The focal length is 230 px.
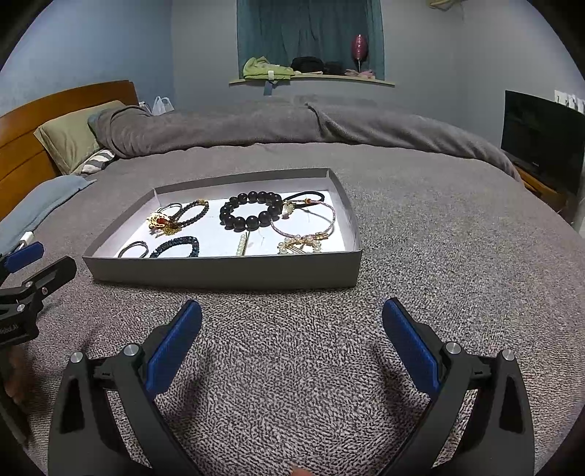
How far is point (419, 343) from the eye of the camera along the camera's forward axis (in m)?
0.070

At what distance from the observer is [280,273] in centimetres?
16.4

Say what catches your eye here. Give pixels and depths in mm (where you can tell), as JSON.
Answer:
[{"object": "dark blue beaded bracelet", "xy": [176, 247]}, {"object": "pink cord bracelet", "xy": [304, 222]}, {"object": "silver bangle", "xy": [134, 250]}, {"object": "shallow grey tray", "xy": [227, 273], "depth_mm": 165}, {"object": "black bead bracelet", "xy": [252, 215]}]

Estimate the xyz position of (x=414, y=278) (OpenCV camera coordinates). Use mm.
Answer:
(104, 32, 167)

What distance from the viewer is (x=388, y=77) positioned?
1.599m

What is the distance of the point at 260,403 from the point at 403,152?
62.6 cm

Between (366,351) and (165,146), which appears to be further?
(165,146)

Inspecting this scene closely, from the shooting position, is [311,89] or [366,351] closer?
[366,351]

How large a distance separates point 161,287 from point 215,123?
0.669m

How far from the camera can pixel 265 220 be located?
0.826 feet

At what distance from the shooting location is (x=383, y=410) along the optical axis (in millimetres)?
86

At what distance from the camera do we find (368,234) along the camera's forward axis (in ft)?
0.741

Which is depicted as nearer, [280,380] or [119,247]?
[280,380]

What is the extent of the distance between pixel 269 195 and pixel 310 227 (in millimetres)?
83

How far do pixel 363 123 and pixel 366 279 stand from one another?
1.891 ft

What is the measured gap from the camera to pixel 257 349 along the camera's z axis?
130mm

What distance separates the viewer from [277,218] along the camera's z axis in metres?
0.265

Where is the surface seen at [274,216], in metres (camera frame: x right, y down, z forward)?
(-0.019, -0.028, 0.267)
